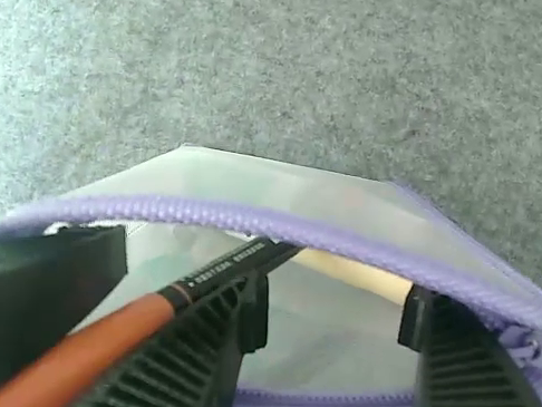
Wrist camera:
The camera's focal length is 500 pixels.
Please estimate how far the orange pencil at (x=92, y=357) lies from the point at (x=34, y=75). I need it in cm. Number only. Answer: 28.8
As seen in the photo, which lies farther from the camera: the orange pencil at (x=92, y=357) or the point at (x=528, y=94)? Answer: point at (x=528, y=94)
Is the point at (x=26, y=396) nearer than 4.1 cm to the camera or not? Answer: No.
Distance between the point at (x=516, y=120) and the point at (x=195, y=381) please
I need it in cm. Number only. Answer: 27.1
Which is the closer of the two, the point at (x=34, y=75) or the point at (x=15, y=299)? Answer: point at (x=15, y=299)
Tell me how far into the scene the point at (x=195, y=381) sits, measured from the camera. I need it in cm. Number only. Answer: 9.3
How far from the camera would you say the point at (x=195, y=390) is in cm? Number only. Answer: 9.0
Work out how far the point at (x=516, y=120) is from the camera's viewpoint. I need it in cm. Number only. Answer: 29.5
